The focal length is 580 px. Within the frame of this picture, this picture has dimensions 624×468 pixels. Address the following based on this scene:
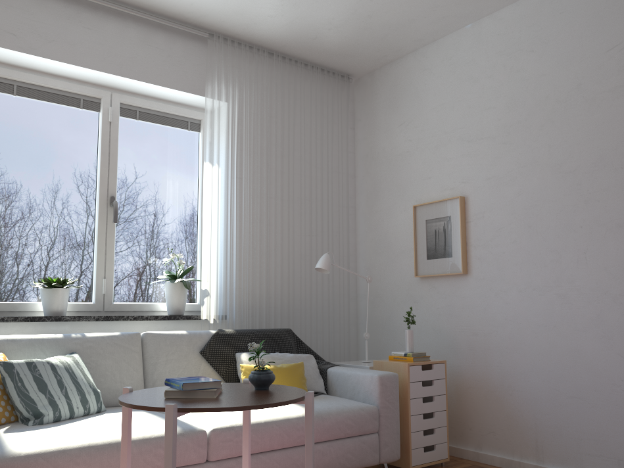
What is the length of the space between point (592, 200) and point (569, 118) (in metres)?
0.51

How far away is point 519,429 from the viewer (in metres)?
3.46

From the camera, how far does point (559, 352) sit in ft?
10.8

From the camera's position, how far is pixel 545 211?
3449mm

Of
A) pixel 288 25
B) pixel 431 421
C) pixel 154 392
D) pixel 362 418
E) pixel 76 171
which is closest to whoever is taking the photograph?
pixel 154 392

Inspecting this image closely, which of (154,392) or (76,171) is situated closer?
(154,392)

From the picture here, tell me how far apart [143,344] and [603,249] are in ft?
8.57

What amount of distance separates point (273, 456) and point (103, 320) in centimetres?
137

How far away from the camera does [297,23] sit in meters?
4.01

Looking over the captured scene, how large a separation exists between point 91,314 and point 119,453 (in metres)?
1.51

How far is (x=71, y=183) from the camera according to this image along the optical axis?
3.73 metres

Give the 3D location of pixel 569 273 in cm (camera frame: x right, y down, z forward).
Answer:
(146, 23, 329)

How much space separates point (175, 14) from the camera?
3.88 m

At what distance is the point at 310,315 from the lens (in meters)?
4.32

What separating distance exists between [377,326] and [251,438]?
1975 millimetres

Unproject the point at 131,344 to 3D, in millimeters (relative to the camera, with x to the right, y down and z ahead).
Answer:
(-1005, 612, 3238)

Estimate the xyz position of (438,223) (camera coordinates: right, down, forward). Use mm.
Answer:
(881, -75, 4041)

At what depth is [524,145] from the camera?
3599 millimetres

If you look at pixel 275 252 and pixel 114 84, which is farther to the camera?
pixel 275 252

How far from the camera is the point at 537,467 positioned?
3.33m

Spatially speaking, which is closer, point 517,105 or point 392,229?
point 517,105

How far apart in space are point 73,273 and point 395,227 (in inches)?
89.9

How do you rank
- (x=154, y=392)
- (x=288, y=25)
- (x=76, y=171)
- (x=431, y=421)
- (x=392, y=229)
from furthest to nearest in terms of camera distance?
(x=392, y=229)
(x=288, y=25)
(x=76, y=171)
(x=431, y=421)
(x=154, y=392)
